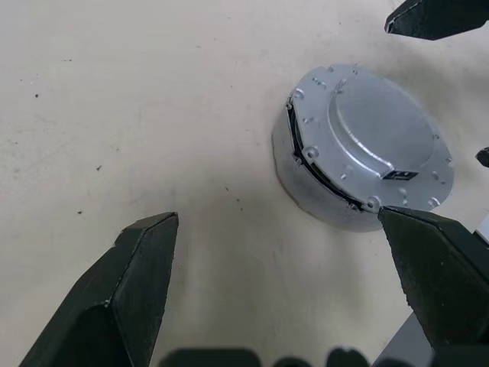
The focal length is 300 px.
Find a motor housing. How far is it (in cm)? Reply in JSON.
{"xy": [306, 195], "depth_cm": 14.1}
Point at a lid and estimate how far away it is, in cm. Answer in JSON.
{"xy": [374, 141], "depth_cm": 13.7}
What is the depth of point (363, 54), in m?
0.220
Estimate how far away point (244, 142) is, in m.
0.155
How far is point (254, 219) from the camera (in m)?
0.138
